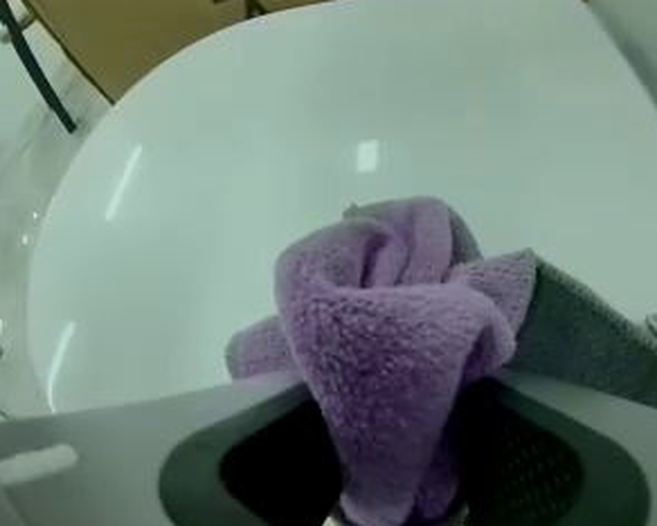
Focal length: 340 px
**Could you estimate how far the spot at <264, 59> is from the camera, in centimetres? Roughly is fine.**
25 centimetres

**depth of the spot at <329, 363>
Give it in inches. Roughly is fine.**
3 inches

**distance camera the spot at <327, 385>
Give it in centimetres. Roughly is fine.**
9 centimetres

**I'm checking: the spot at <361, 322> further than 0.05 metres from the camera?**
yes

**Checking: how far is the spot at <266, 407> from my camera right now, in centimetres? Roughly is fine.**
8 centimetres

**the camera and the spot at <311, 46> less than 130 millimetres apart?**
no

